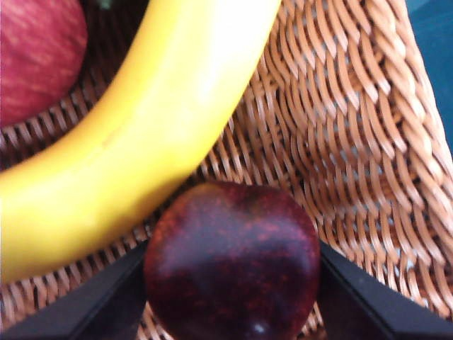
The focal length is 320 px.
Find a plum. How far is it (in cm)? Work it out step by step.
Location: (232, 258)
Endpoints: (144, 260), (319, 260)
Apparent span = 319 - 144 = 175 px
Actual span ≈ 5.3 cm
Depth = focal length * actual span / apparent span = 320 * 5.3 / 175 = 9.7 cm
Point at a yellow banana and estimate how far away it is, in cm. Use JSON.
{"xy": [141, 127], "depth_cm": 10.4}
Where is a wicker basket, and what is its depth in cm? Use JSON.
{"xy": [354, 142], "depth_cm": 12.3}
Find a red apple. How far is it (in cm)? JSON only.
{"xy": [35, 57], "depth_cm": 9.5}
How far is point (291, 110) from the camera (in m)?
0.144
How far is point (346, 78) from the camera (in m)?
0.117
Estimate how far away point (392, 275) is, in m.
0.125
